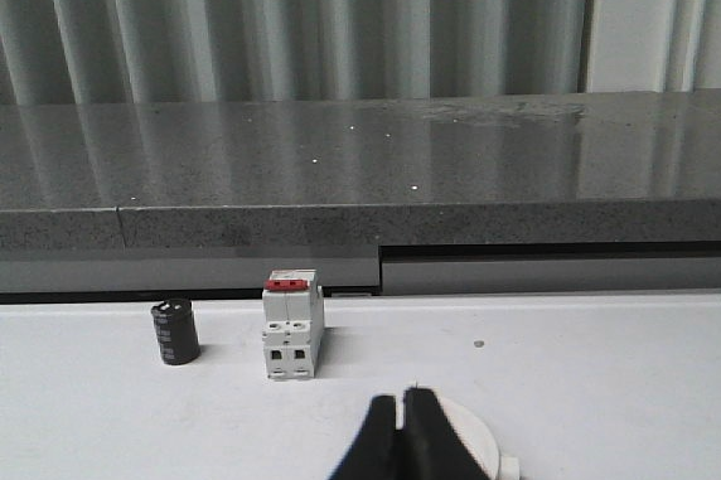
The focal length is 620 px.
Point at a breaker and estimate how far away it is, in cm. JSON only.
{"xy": [293, 326], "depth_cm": 45.9}
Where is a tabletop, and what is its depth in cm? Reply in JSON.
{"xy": [656, 400], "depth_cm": 44.0}
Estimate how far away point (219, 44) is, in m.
1.02
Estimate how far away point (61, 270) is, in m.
0.59
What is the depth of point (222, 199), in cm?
56.5
